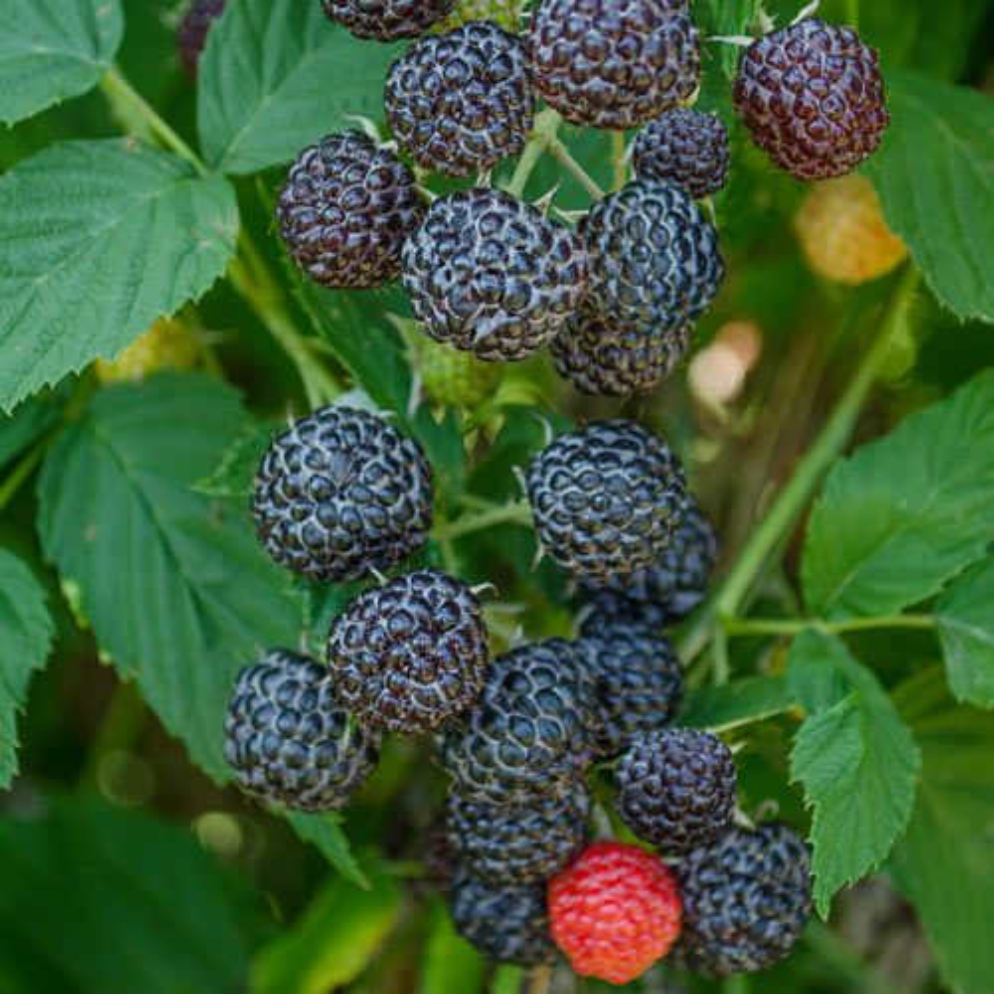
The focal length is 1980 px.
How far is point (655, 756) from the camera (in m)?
0.145
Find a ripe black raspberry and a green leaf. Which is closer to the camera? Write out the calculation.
Ripe black raspberry: pixel (494, 275), depth ≈ 13.5 cm
Green leaf: pixel (165, 549), depth ≈ 17.5 cm
Comparison: 13.5 < 17.5
Closer to the camera: ripe black raspberry
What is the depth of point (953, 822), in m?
0.178
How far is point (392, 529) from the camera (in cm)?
14.6
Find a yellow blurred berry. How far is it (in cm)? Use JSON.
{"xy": [847, 231], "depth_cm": 19.3}
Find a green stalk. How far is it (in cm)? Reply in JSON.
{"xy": [806, 470], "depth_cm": 18.5}
